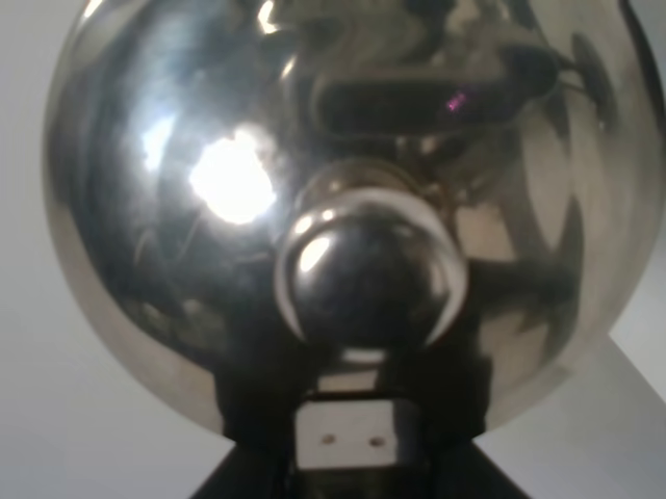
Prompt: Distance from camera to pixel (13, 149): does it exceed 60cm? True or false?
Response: False

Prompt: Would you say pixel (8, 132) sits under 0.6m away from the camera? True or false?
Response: True

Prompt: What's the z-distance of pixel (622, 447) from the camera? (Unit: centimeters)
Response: ~30.8cm

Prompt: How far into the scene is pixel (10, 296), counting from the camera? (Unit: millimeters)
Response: ~333mm

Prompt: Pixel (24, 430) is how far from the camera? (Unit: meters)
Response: ~0.355m

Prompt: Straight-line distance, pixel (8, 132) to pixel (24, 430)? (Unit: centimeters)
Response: ~16.4cm

